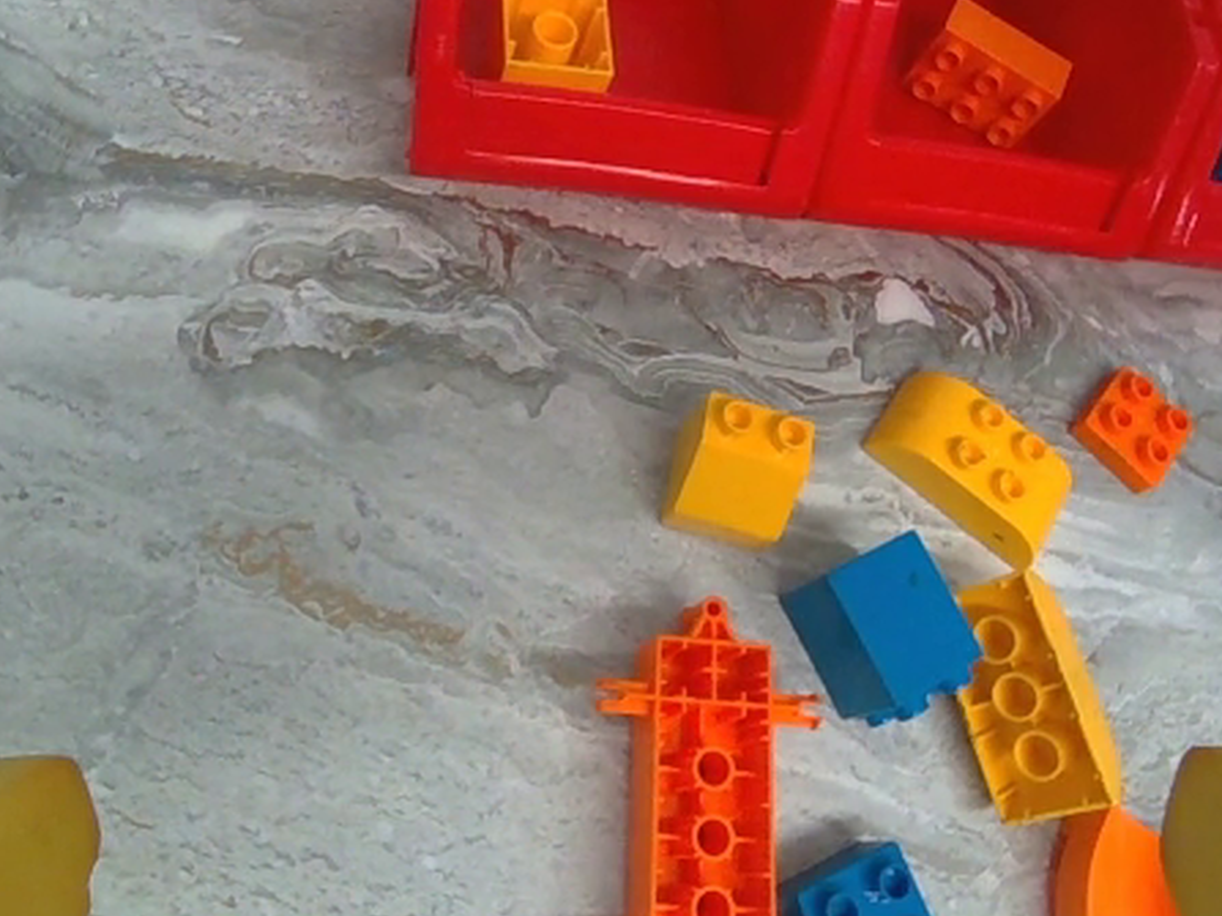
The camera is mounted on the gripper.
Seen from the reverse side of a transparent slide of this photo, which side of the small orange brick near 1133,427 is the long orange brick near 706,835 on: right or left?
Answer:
Right
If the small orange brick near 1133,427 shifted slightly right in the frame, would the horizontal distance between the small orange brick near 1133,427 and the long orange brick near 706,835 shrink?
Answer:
No
